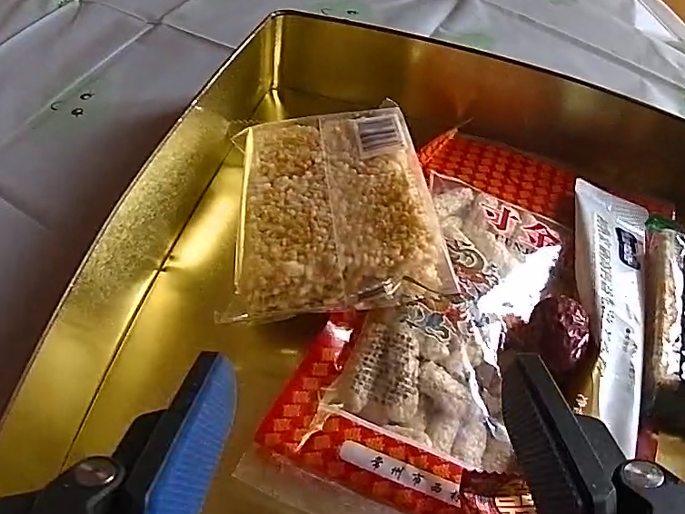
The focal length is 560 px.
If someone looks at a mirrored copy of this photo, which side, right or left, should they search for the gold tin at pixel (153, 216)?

Right

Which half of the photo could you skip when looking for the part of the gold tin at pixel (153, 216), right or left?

Right

